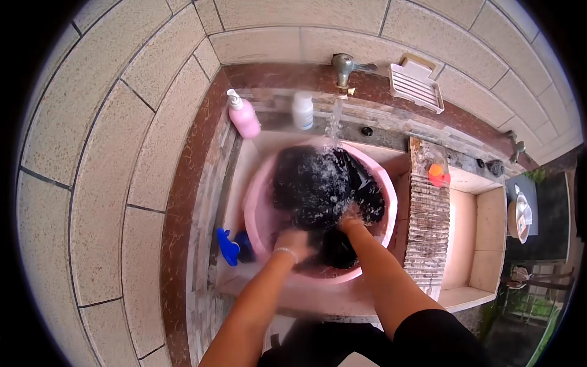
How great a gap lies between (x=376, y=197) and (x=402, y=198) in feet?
0.867

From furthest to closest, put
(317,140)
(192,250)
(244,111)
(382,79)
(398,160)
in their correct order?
(398,160) → (317,140) → (244,111) → (192,250) → (382,79)

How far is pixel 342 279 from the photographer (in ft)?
1.557

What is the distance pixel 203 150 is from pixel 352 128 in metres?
0.429

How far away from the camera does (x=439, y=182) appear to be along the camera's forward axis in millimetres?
460

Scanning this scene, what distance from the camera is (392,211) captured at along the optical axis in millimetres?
487

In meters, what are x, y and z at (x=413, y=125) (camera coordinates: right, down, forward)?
(0.340, -0.211, 0.481)

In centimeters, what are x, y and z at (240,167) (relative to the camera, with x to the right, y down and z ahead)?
(-19.0, -8.2, 54.9)

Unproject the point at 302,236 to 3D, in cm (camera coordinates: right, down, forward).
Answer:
(-0.1, 10.9, 47.7)

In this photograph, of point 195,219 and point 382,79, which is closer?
point 382,79

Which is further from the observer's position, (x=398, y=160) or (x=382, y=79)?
(x=398, y=160)

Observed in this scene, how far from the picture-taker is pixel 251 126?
48.2 centimetres

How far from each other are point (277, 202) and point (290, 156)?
12.7cm

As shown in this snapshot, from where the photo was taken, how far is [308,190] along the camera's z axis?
1.617ft

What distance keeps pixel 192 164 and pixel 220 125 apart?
5.86 inches

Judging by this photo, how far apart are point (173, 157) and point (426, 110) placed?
61.0cm

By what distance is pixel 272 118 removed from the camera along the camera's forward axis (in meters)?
0.573

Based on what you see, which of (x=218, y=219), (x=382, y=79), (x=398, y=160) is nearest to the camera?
(x=382, y=79)

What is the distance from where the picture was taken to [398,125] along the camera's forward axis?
500mm

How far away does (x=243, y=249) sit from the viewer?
1.981 feet

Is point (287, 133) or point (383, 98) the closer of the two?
point (383, 98)

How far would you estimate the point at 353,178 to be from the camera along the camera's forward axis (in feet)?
1.699

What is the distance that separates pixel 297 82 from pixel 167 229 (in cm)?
43.9
